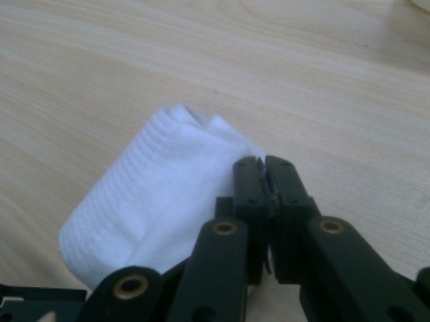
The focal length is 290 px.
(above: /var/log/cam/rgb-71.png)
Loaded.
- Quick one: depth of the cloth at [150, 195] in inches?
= 3.6
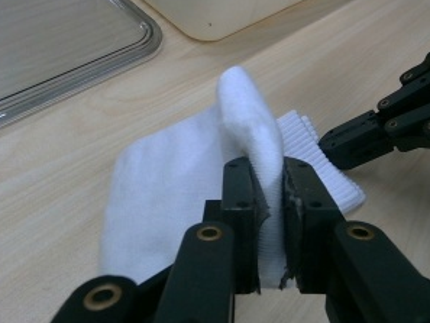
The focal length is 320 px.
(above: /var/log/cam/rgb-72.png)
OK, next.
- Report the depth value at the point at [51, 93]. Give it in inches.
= 8.5
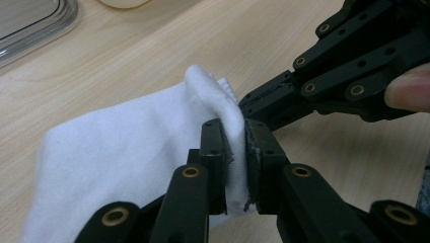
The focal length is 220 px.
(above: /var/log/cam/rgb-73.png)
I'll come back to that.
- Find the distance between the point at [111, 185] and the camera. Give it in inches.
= 3.7
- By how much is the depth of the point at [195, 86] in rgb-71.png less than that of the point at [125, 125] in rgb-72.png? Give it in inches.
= 1.7
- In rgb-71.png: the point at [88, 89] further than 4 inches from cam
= yes
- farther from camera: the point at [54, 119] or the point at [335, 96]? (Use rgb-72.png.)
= point at [335, 96]
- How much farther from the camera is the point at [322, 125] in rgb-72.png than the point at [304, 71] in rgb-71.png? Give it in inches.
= 3.5
